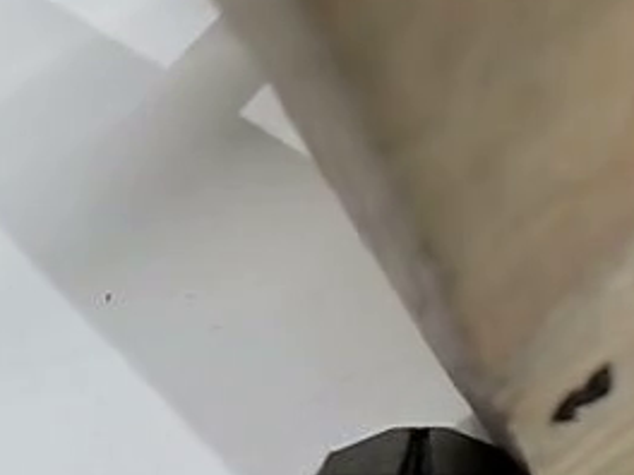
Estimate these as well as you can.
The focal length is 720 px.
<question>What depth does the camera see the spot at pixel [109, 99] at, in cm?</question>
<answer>Approximately 18.1 centimeters</answer>
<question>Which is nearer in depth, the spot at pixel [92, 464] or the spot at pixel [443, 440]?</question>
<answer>The spot at pixel [443, 440]</answer>
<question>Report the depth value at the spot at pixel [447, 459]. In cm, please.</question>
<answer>Approximately 8.3 centimeters</answer>
